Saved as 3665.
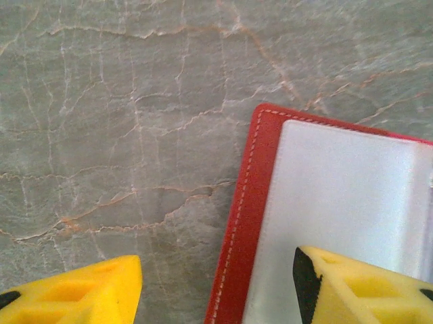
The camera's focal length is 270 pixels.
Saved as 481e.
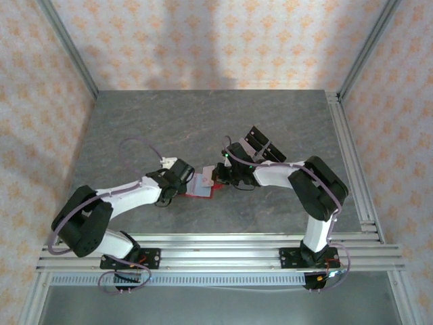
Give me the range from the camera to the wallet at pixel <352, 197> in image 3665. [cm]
10.9 cm

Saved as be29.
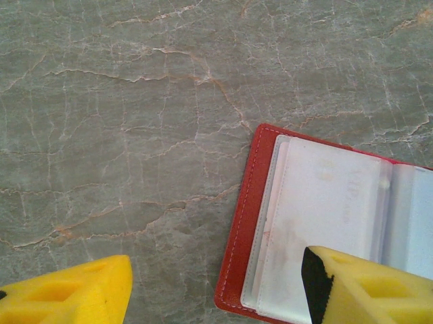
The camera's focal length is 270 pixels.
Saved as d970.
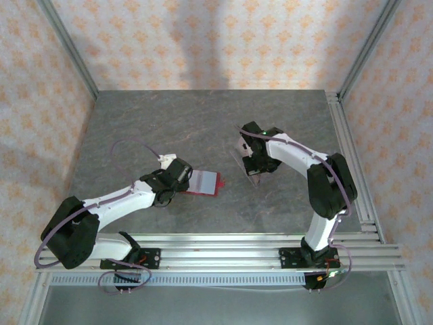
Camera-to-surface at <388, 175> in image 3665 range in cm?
10.8 cm

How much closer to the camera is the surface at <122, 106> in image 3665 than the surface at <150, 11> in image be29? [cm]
4.7 cm

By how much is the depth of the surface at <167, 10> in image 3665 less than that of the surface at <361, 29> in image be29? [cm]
4.4 cm

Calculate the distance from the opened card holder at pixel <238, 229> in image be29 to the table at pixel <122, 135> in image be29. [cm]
8.8 cm

